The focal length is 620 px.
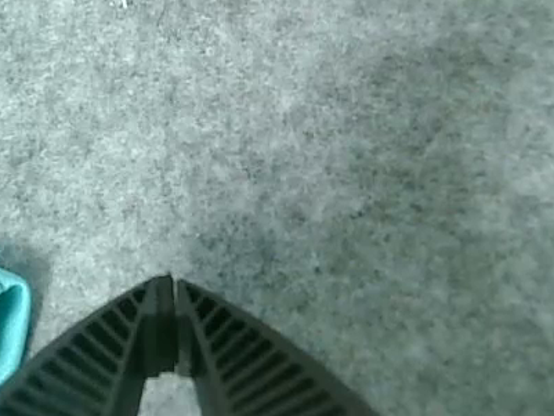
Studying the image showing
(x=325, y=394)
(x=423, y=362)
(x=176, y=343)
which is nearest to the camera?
(x=325, y=394)

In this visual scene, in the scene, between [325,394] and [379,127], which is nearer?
[325,394]

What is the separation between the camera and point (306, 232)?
0.479ft

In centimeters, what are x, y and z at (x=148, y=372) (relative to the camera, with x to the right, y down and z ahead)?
(-2.3, 3.0, 11.3)

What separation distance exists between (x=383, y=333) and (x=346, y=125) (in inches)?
1.90

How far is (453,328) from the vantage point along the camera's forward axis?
0.466 feet

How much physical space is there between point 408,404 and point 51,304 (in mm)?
84

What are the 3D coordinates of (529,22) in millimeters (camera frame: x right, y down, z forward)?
(58, -43, 149)

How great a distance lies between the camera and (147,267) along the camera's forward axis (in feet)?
0.481

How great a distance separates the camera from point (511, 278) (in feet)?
0.468

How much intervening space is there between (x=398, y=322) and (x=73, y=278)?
0.076 meters

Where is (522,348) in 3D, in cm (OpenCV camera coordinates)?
(5.2, 3.0, 14.1)

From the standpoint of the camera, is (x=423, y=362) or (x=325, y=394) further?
(x=423, y=362)

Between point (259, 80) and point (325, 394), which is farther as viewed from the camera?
point (259, 80)

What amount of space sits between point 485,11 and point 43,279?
123 mm

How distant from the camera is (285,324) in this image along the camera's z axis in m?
0.144

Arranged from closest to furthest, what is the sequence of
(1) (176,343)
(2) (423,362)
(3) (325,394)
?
(3) (325,394) < (1) (176,343) < (2) (423,362)

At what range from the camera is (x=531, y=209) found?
0.473 ft

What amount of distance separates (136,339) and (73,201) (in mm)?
56

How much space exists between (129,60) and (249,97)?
3.2 cm

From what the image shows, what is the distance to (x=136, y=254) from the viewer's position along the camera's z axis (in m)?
0.147

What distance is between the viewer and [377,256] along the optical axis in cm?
14.5

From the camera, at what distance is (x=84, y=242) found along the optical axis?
0.486ft
